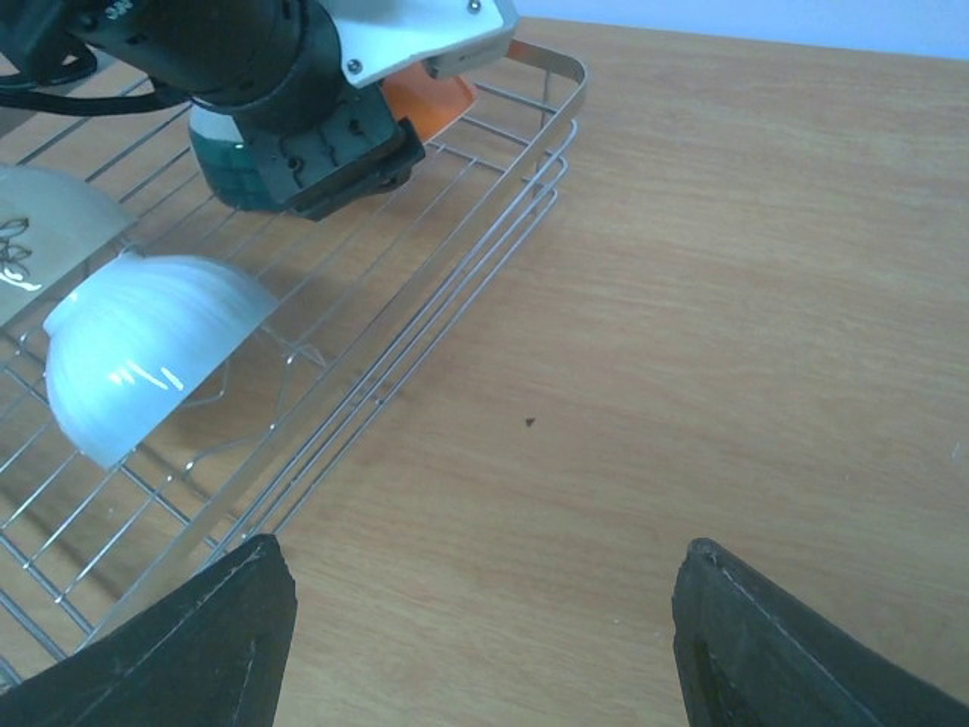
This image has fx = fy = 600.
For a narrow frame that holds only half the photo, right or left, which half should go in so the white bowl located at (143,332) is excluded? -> right
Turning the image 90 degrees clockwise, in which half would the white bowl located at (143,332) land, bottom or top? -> top
